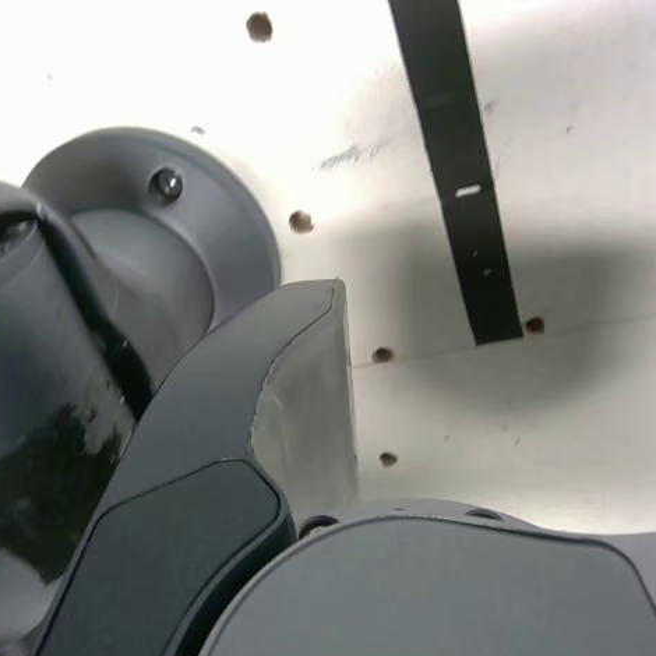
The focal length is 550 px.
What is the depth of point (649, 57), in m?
0.164
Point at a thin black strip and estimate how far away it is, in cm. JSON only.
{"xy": [429, 24], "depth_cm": 16.6}
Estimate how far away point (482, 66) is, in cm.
17.1
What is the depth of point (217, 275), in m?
0.208
